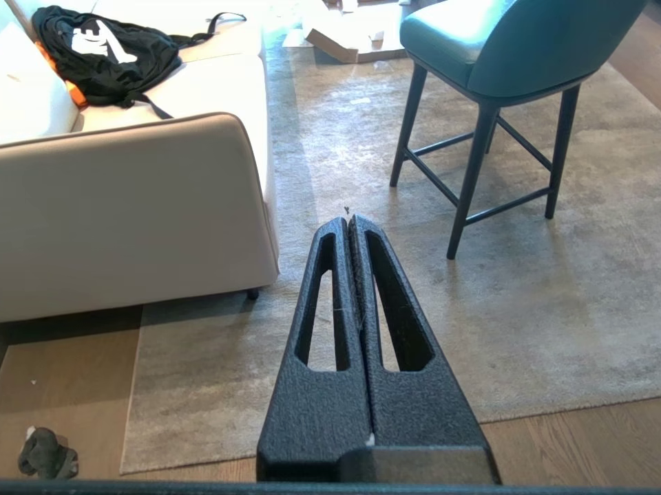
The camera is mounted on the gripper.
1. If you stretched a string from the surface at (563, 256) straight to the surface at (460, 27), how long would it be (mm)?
Roughly 742 mm.
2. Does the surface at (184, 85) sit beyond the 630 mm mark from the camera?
Yes.
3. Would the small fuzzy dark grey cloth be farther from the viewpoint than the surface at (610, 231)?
No.
